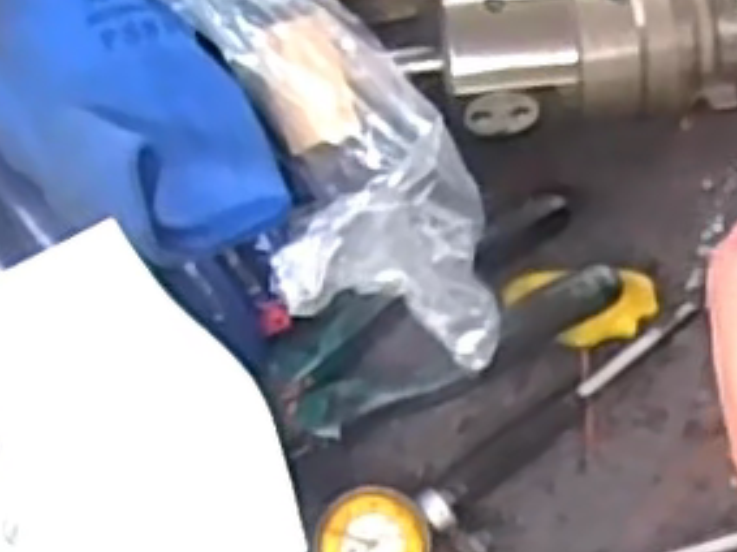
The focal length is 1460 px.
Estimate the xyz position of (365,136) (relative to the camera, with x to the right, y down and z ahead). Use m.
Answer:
(-0.001, -0.049, 0.510)

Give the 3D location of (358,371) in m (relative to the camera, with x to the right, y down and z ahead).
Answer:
(-0.004, 0.036, 0.558)

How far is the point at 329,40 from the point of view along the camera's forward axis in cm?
53.5

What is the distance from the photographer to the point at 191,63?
20.56 inches

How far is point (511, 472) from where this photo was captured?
1.735ft

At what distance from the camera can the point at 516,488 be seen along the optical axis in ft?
1.765

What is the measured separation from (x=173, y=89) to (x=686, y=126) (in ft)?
0.668

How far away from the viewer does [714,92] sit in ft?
1.803

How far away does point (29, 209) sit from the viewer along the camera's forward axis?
0.503 meters

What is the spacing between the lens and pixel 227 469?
0.511 meters

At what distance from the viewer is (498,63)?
54.6cm

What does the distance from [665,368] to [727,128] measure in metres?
0.107

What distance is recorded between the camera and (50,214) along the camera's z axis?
500 mm

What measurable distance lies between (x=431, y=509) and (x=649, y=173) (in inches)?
6.41

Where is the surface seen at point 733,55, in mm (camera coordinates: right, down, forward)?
(137, -83, 543)
